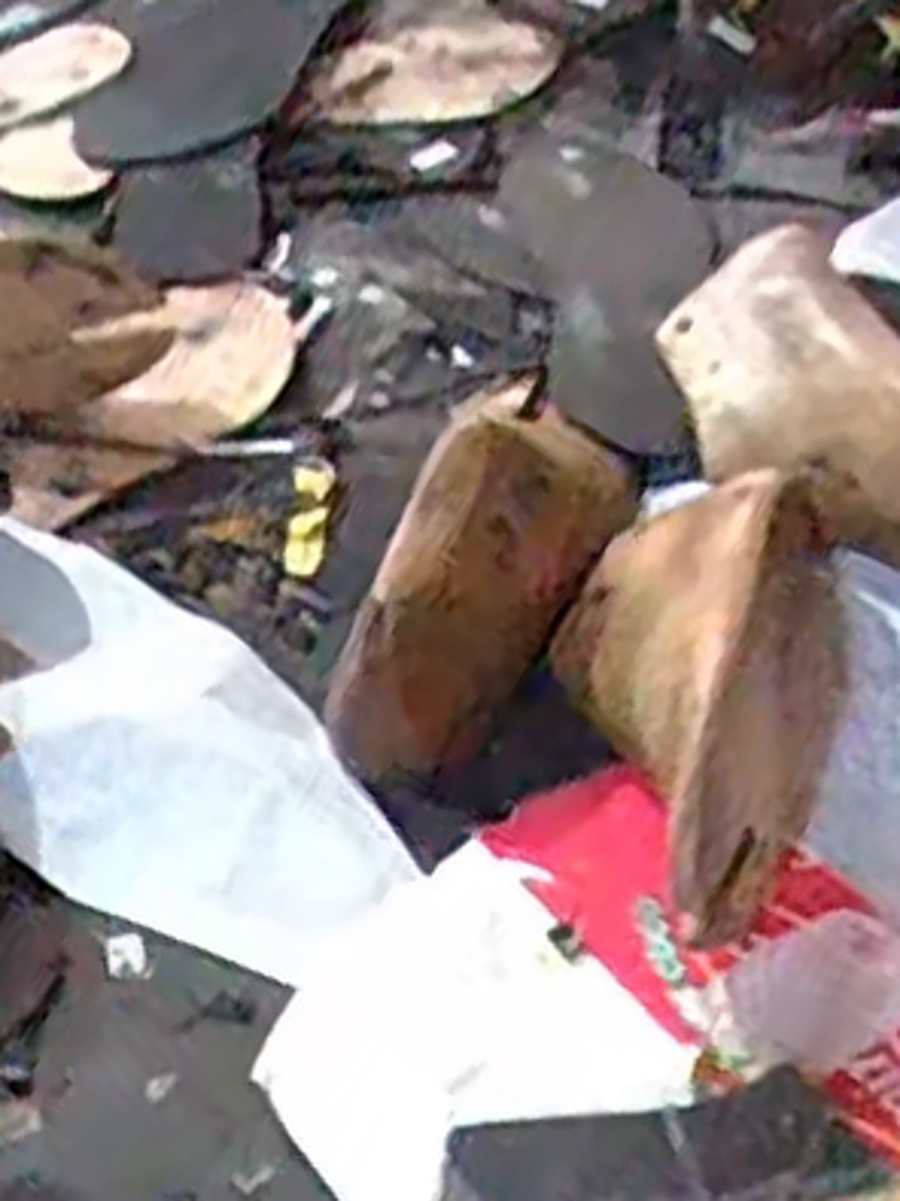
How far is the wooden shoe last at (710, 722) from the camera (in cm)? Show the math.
Edges: (612, 539), (777, 875)
Physical span: about 12.9 cm
Span in pixels = sqrt((777 - 612)^2 + (875 - 539)^2) = 374 px
Focal length: about 1850 px
Distance from the camera = focal length * physical span / span in pixels = 1850 * 12.9 / 374 = 63.8 cm
